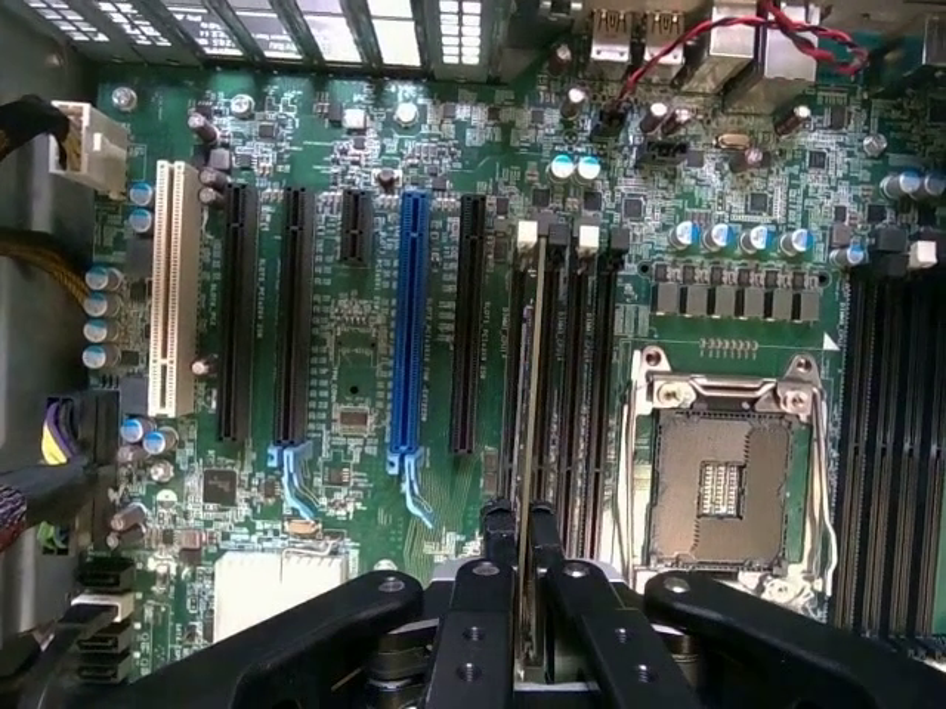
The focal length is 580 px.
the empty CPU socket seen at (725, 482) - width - 4.7 cm
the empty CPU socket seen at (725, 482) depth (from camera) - 21.1 cm
